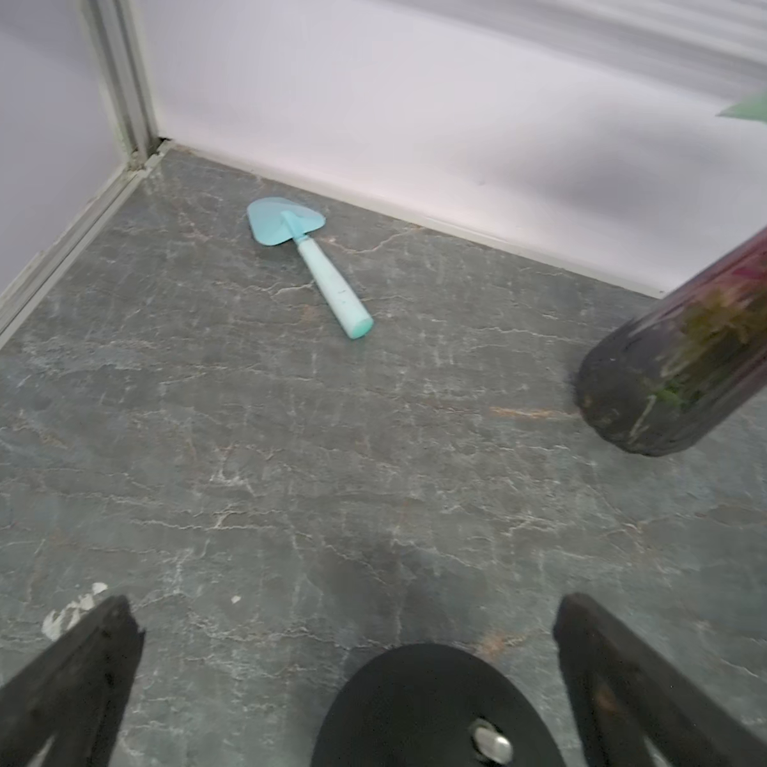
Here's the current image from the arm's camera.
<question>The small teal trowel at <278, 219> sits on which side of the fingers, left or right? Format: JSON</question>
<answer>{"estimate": "left"}</answer>
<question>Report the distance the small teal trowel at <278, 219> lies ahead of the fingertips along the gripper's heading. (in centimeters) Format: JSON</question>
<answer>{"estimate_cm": 38.2}</answer>
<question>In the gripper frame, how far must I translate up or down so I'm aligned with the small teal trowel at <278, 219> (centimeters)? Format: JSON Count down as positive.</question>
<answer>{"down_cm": -2.7}</answer>
